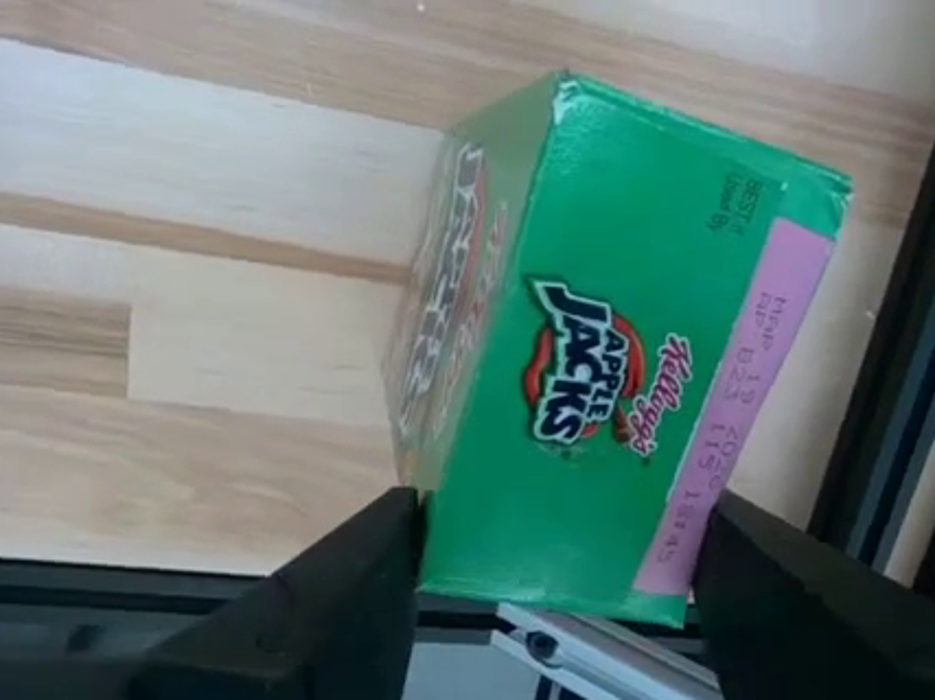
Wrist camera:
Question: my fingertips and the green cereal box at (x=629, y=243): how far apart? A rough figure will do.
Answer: 0.05 metres

